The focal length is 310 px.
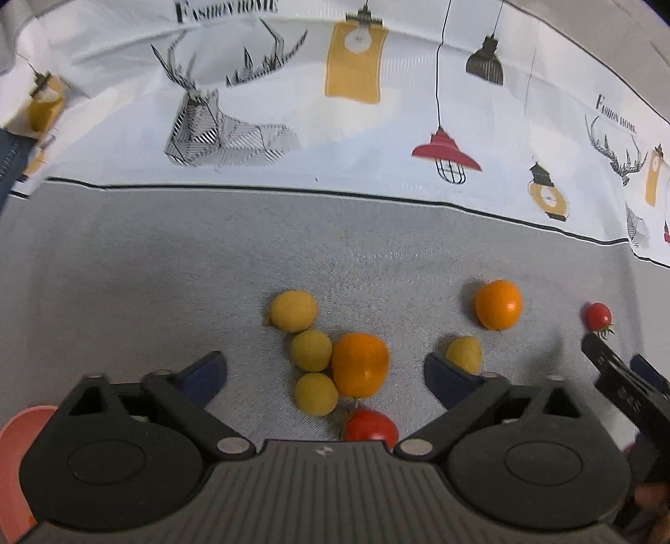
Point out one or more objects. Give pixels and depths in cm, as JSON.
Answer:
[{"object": "lone yellow fruit", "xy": [464, 354], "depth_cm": 19.0}, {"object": "grey tablecloth", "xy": [147, 272], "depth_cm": 20.1}]

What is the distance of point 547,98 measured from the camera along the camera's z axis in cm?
29.4

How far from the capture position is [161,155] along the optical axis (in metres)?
0.240

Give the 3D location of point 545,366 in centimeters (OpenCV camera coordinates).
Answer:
(18.5, 7.4, 21.0)

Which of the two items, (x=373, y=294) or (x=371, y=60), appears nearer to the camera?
(x=373, y=294)

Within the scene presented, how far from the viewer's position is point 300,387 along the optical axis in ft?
0.586

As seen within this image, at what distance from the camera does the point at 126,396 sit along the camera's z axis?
0.252ft

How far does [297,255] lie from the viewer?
224 mm

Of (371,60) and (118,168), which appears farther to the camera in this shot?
(371,60)

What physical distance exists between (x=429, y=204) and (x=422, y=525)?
254 mm

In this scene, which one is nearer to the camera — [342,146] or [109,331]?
[109,331]

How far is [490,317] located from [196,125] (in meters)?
0.303

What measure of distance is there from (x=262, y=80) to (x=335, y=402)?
12.11 inches

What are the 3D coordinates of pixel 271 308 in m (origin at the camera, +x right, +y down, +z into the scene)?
(-0.035, 0.018, 0.194)

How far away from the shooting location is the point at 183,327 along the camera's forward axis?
7.57 inches

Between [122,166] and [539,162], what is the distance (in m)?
0.462

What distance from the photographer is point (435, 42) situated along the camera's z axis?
0.268 meters

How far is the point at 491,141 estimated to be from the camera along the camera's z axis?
0.300 m
